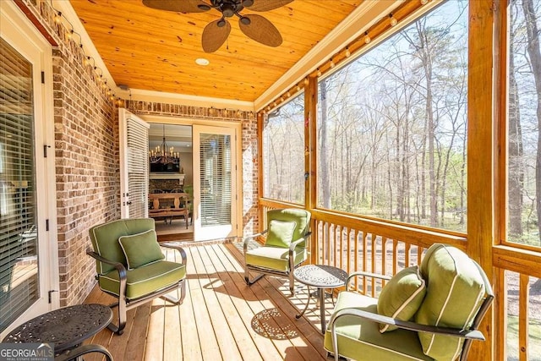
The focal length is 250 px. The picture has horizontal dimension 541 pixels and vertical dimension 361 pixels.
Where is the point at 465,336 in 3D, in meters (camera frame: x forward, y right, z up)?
(1.15, 0.91, -0.73)

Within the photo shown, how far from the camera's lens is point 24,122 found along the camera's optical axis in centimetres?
197

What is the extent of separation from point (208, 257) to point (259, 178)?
6.19 ft

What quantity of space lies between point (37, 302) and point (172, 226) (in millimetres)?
4745

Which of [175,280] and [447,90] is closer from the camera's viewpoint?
[447,90]

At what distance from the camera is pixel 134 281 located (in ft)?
7.21

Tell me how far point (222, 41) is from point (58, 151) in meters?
1.79

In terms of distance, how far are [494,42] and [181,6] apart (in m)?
2.00

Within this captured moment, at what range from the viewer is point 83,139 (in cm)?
278

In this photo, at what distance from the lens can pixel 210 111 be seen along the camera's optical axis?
4941 millimetres

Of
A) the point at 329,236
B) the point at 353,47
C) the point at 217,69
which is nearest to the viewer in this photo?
the point at 353,47

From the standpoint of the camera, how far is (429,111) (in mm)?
1937

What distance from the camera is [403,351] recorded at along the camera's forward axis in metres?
1.31

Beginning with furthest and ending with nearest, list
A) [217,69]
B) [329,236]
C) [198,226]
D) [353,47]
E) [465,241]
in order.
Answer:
[198,226] → [217,69] → [329,236] → [353,47] → [465,241]

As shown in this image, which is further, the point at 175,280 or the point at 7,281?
the point at 175,280

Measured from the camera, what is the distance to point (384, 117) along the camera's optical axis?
235cm

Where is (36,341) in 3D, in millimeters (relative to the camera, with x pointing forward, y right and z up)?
(1323, -1253, -861)

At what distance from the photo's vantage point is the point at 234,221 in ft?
16.9

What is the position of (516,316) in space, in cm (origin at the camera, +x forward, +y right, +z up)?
(153, 153, -85)

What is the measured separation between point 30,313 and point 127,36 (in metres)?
2.78

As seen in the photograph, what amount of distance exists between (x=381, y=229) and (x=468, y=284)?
3.61 feet

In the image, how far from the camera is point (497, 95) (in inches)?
59.9

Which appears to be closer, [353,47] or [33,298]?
[33,298]
